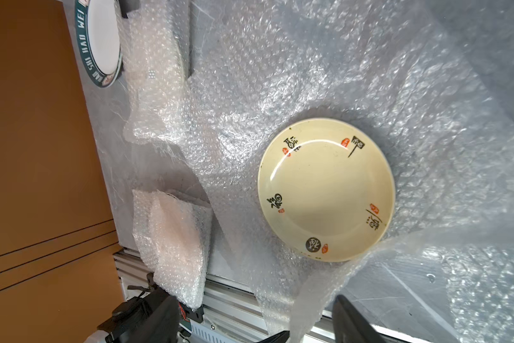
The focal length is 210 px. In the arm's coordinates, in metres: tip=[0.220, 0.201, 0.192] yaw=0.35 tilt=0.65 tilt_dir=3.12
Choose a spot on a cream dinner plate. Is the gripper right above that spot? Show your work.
Cream dinner plate: pixel (325, 189)
Going straight down, the gripper lands at: (352, 201)
Error right in the picture ≈ -0.030 m
Error up in the picture ≈ 0.008 m
Picture right, in the arm's axes = (cos(yaw), sin(yaw)) = (cos(0.35), sin(0.35)) = (0.939, 0.343)
Picture up, in the arm's axes = (-sin(yaw), cos(yaw)) = (-0.343, 0.939)
Move = error right × picture right + error up × picture up = -0.030 × (0.939, 0.343) + 0.008 × (-0.343, 0.939) = (-0.031, -0.003) m
Target = tip + move = (0.220, 0.201) + (-0.031, -0.003) = (0.189, 0.198) m
Length of the move = √((-0.031)² + (-0.003)²) = 0.031 m
Lined up (within 0.02 m)? 0.031 ≥ 0.02, so no
